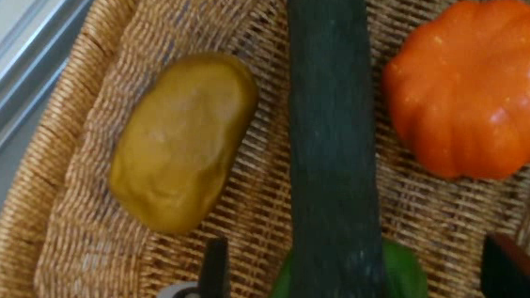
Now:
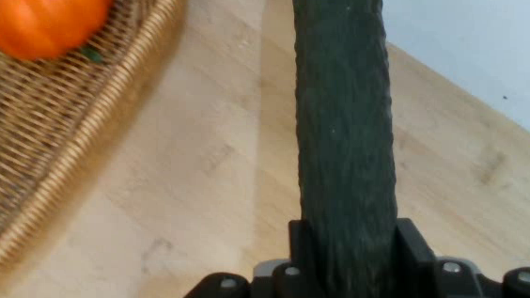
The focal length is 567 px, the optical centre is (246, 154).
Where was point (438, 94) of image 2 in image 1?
out of view
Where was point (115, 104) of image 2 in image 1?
out of view
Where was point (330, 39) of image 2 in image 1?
out of view
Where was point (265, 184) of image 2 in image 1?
out of view
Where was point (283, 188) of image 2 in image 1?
out of view
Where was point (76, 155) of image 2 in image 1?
out of view
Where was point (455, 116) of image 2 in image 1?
out of view
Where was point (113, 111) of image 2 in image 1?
out of view
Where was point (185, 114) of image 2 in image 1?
out of view
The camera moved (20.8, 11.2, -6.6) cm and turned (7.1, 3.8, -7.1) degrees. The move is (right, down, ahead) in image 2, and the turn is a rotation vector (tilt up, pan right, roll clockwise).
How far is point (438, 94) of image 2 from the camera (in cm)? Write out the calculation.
Same point in image 1: out of view, so can't triangulate
Estimated depth ≈ 34.4 cm
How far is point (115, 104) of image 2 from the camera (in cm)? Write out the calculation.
Same point in image 1: out of view, so can't triangulate
Estimated depth ≈ 29.2 cm
